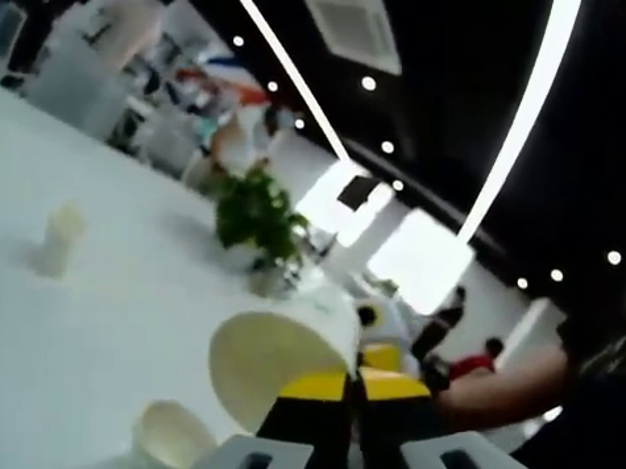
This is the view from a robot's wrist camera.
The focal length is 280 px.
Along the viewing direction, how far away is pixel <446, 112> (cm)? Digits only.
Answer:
267.6
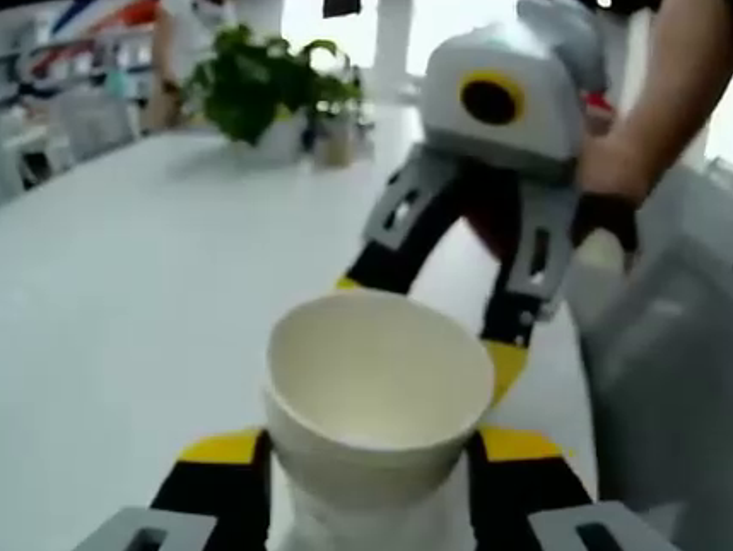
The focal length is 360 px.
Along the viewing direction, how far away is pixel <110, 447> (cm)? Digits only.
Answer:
19.5
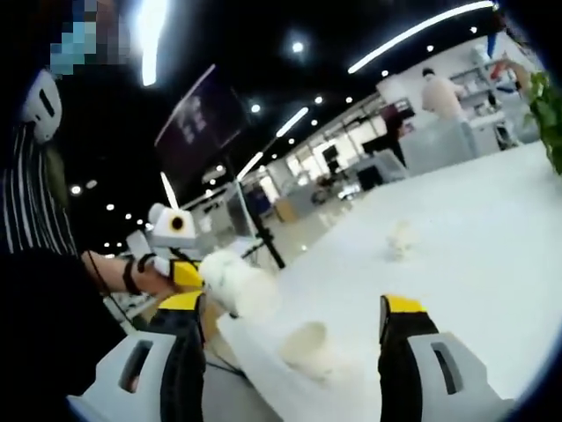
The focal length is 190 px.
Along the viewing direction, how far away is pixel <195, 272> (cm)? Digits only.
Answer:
19.3
